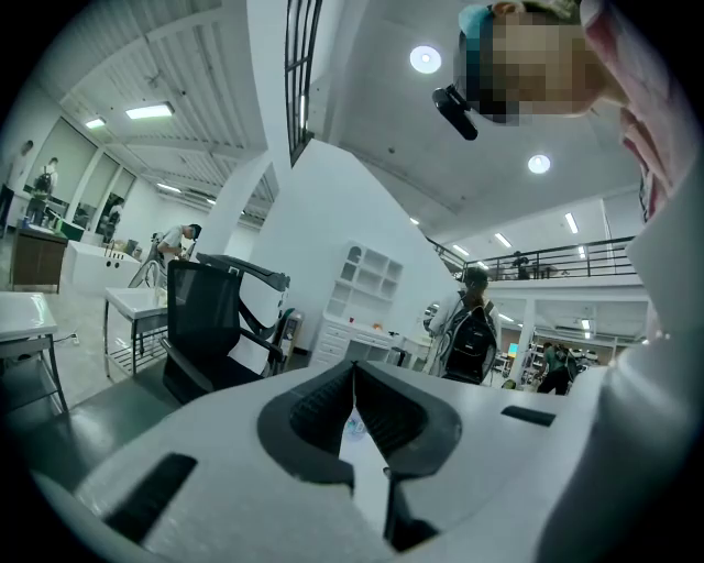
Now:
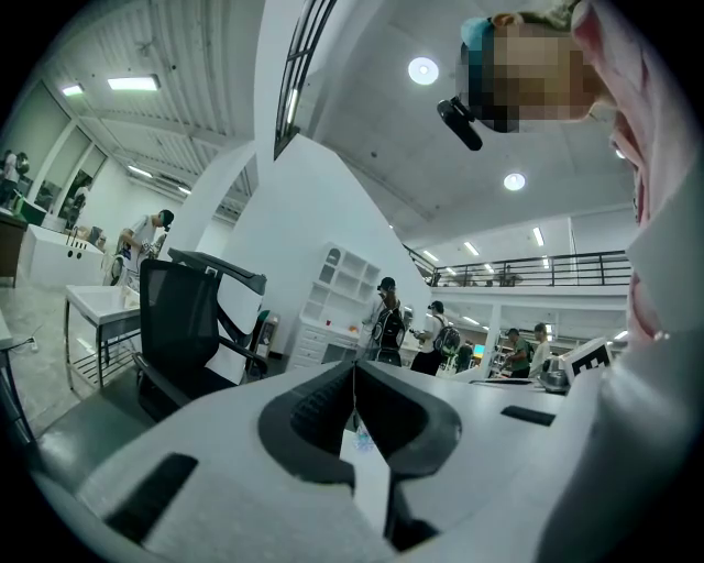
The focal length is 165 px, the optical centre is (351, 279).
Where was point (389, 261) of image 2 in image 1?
[413, 257]
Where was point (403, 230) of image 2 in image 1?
[429, 225]
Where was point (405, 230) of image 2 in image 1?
[432, 225]
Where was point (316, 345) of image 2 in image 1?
[338, 342]
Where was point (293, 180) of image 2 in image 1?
[311, 184]
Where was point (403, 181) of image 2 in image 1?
[424, 175]
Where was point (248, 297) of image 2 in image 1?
[268, 293]
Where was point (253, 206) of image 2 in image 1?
[276, 211]
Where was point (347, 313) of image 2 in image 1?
[370, 311]
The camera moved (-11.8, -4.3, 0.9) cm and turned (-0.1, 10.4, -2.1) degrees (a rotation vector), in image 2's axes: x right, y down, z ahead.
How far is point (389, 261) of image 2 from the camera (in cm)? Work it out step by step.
In image 1: (413, 257)
Lens distortion: small
With the camera's turn undone = (413, 257) rotated by (0.1, -10.4, 2.1) degrees = (381, 259)
Shift in x = 381 − 389 = -8 px, too small to triangulate
Depth ≈ 300.1 cm
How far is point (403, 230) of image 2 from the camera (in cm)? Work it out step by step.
In image 1: (429, 225)
Lens distortion: small
With the camera's turn undone = (429, 225) rotated by (0.1, -10.4, 2.1) degrees = (397, 230)
Shift in x = 397 − 403 = -6 px, too small to triangulate
Depth ≈ 774.8 cm
